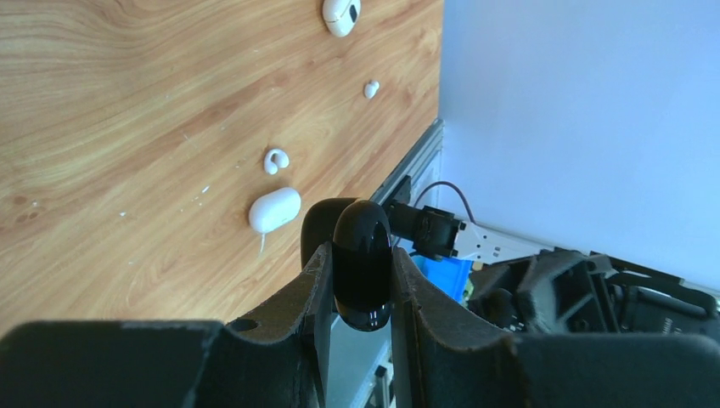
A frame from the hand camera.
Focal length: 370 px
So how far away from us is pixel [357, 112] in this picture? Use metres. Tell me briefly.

It's 0.507 m away.

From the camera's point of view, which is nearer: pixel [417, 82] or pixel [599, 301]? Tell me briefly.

Going with pixel [599, 301].

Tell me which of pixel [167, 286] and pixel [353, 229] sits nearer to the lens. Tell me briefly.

Pixel [353, 229] is closer.

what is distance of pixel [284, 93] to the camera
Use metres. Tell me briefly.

I'd say 0.370 m.

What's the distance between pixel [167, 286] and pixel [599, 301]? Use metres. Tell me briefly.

Estimated: 0.318 m.

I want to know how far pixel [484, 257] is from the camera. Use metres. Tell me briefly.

0.600 m, roughly.

